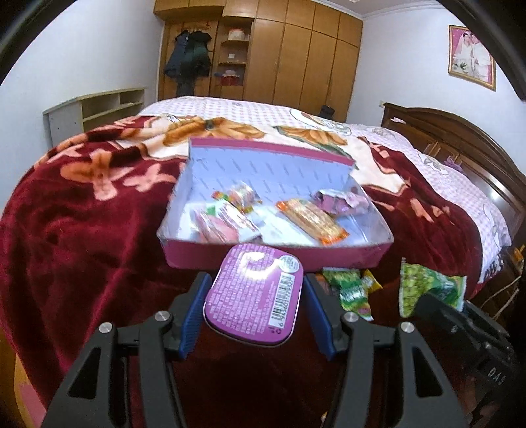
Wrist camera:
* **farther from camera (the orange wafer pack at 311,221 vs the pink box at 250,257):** orange wafer pack
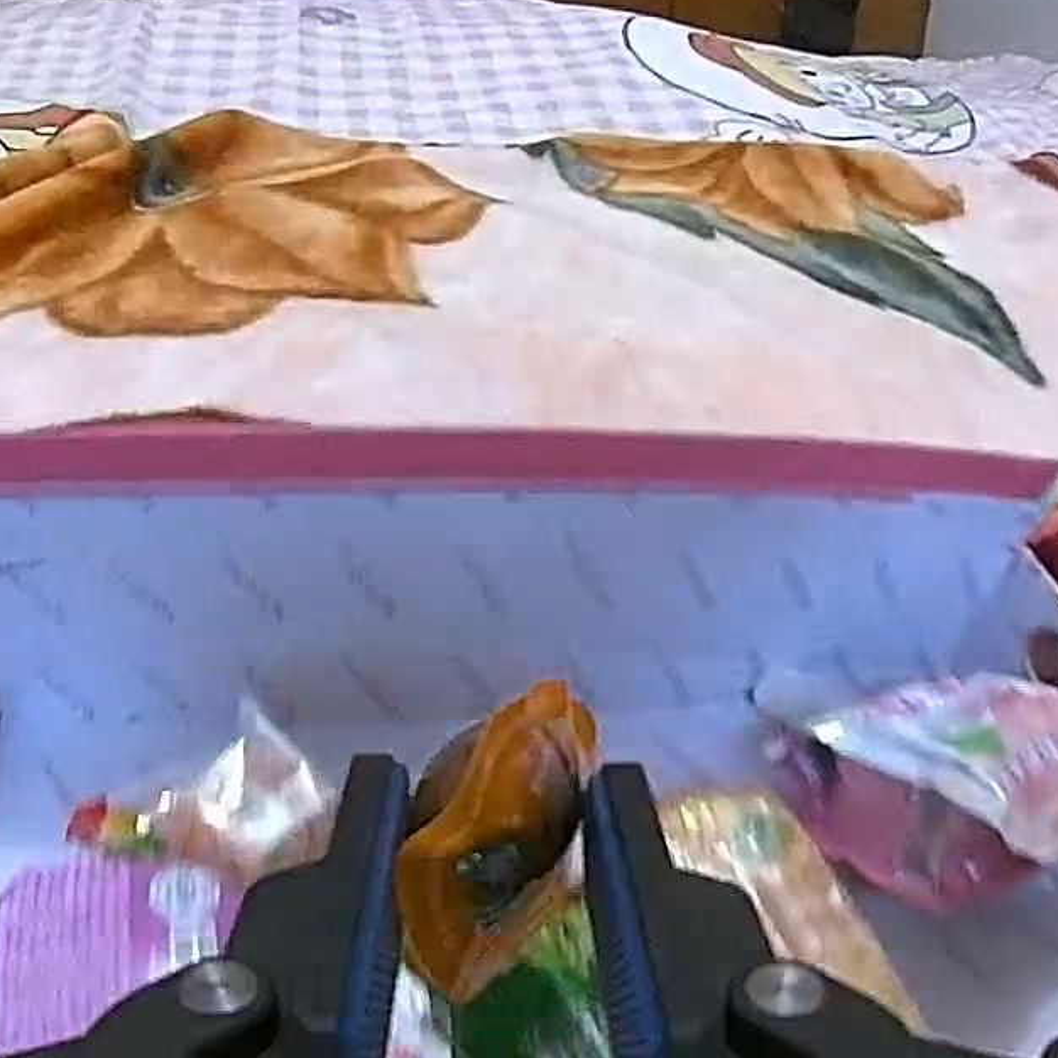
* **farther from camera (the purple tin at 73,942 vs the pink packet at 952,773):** pink packet
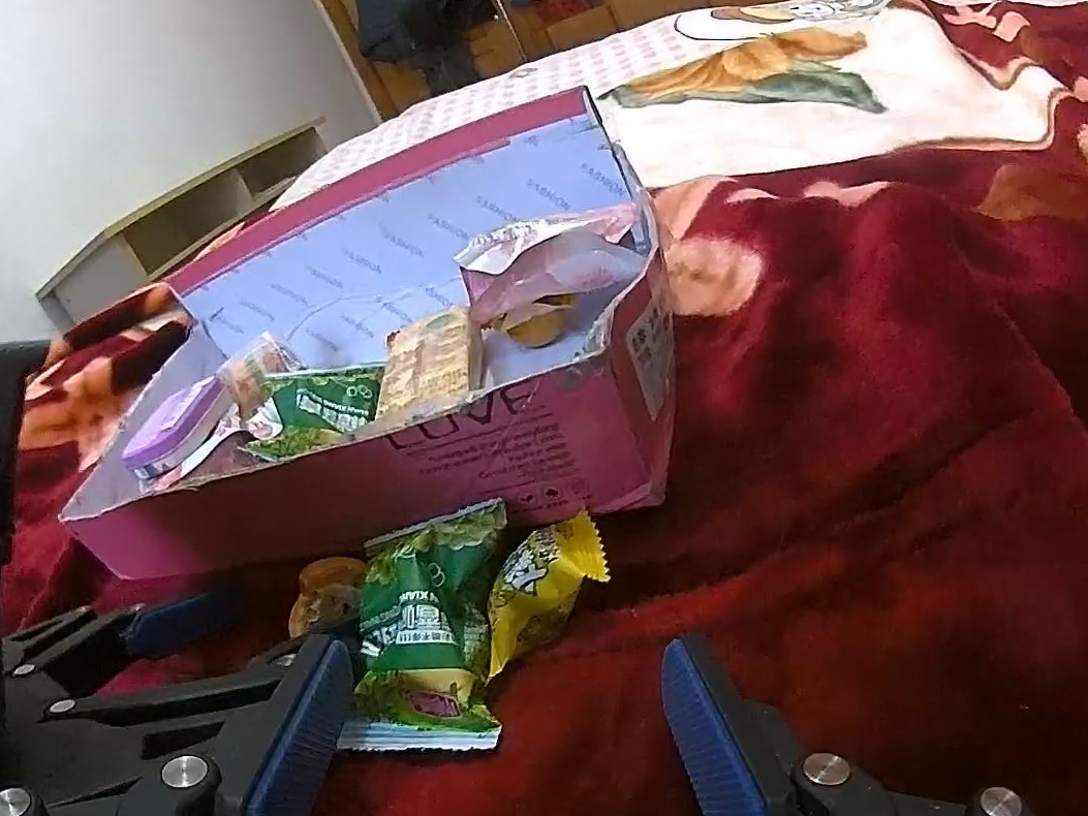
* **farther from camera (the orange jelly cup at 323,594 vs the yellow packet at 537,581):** orange jelly cup
